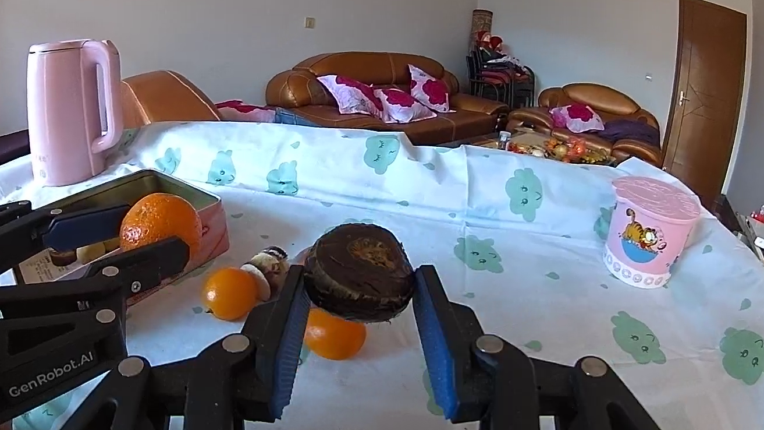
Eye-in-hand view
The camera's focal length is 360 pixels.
If you flipped this picture across its vertical axis, on which side of the dark wrinkled fruit near column 359, row 271 would the kettle be: right or left?
Right
Suppose the dark wrinkled fruit near column 359, row 271 and the kettle traded spots. Would the dark wrinkled fruit near column 359, row 271 then be nearer the camera than the kettle?
No
If the camera turned toward the kettle and badly overshot, from which edge of the view would the kettle leave, right or left?
Right
If this photo were mirrored side-to-side, on which side of centre would the large orange near column 155, row 218 be: right or left?
Right
If the picture were flipped upside down, would the kettle be above the dark wrinkled fruit near column 359, row 271?
No
